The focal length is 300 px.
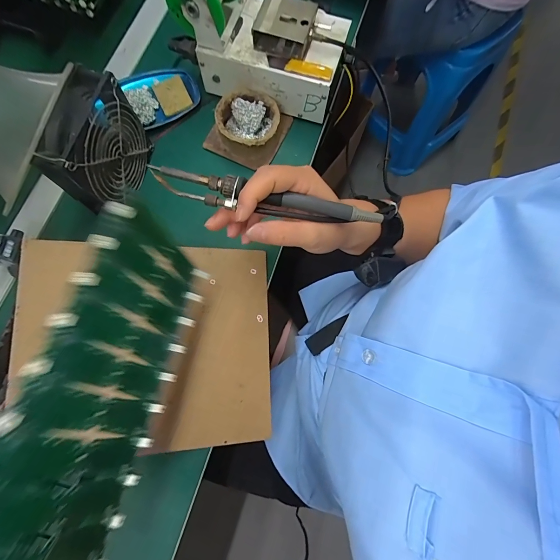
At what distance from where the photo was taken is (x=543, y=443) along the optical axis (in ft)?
0.506

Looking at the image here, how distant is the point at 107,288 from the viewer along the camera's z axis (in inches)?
13.13

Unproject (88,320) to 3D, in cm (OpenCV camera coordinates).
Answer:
(-19.9, 4.2, 31.7)

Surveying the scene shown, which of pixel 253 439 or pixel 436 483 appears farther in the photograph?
pixel 253 439

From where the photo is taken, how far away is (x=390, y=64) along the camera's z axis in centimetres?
112.9

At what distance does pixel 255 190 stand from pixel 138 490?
1.138 ft

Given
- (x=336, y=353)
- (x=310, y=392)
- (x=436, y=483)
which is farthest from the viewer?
(x=310, y=392)

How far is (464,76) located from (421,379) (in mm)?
1097

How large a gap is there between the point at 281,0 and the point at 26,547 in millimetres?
539

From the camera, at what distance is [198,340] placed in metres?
0.349

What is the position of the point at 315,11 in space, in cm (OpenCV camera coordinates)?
(4.3, -32.9, 37.4)

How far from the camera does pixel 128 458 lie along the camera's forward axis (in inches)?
9.20

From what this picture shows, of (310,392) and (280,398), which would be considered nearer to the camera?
(310,392)

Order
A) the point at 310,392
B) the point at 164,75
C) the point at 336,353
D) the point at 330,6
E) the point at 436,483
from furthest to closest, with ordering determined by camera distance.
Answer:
the point at 330,6 > the point at 164,75 > the point at 310,392 > the point at 336,353 > the point at 436,483

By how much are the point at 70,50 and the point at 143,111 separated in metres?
0.211

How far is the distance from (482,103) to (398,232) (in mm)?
1420

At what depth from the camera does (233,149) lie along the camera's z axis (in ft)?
1.381

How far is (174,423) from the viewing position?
327 millimetres

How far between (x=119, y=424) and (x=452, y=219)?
0.380 m

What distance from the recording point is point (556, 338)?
0.173 metres

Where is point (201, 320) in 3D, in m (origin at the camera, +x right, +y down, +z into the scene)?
(-0.090, 0.047, 0.351)

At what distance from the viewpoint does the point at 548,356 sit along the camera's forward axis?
0.173 meters

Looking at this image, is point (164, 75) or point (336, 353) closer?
point (336, 353)
